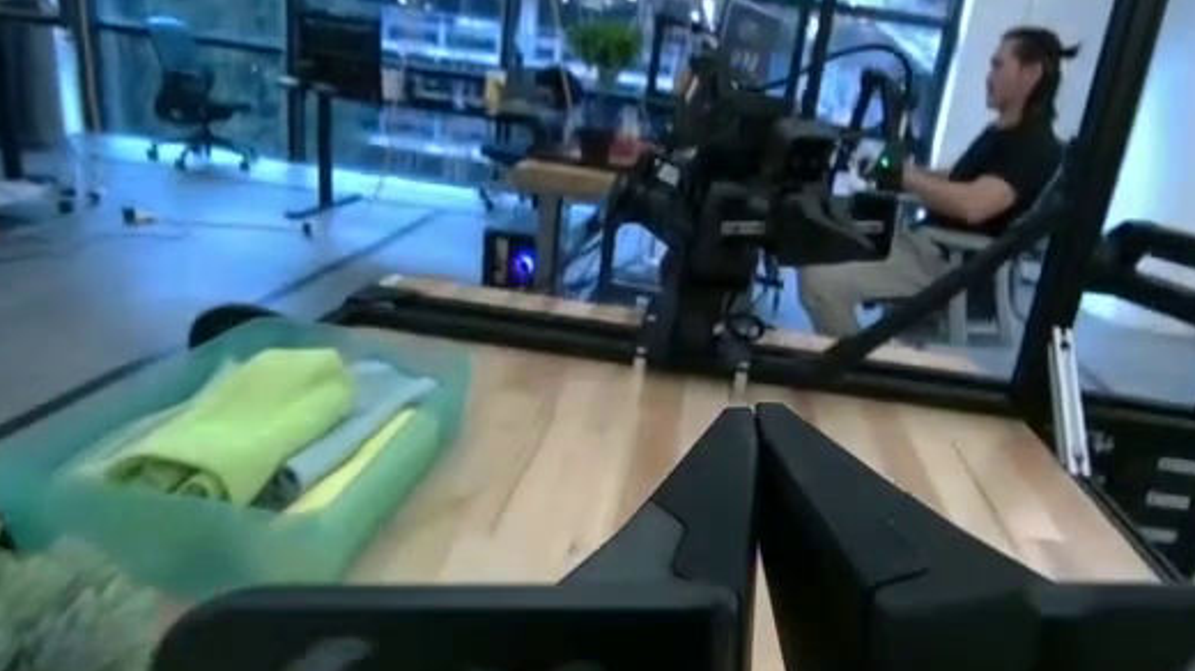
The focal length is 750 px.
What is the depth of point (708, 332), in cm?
78.5
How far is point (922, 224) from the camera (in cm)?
228.4
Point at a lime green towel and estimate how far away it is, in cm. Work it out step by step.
Pixel: (267, 407)
Edge pixels: (166, 490), (340, 359)
Span in pixels = sqrt((340 - 166)^2 + (490 - 359)^2) = 218 px
True span: about 14.2 cm
Distance = focal length * true span / span in pixels = 750 * 14.2 / 218 = 48.9 cm
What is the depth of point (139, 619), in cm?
24.3
